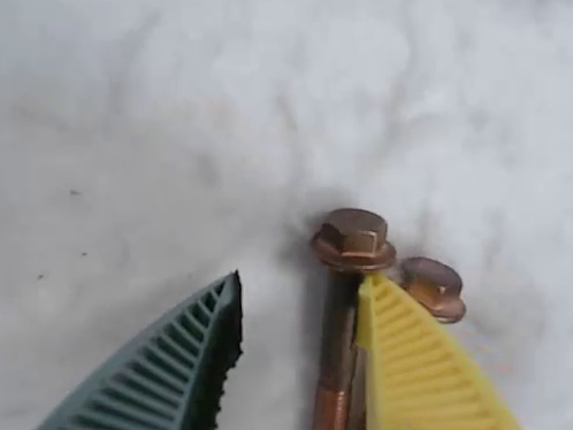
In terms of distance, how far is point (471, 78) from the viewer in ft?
0.414

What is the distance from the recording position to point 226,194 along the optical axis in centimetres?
12.9

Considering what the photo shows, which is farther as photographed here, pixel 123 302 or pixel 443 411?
pixel 123 302

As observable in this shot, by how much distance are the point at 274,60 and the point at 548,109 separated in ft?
0.227

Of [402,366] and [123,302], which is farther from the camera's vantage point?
[123,302]

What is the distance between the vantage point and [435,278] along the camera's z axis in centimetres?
12.6

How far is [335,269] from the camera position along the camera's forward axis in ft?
0.420

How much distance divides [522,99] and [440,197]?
31 millimetres

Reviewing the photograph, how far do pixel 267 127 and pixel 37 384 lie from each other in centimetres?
9.1

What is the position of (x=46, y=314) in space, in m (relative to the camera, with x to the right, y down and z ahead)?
(-0.061, 0.025, 0.133)

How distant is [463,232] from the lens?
13.6 cm

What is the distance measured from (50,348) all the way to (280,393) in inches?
2.45

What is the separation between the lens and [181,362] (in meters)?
0.100

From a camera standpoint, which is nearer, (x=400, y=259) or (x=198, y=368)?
(x=198, y=368)

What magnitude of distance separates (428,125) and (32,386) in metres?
0.123

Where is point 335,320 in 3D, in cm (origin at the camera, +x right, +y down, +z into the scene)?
(1.2, 2.6, 13.1)

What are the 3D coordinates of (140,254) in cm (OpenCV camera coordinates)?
(-3.7, 1.0, 13.1)

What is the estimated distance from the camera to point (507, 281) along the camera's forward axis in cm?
14.1

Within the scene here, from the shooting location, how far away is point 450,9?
4.79 inches

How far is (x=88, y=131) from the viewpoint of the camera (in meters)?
0.122

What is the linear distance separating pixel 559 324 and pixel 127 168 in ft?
0.407
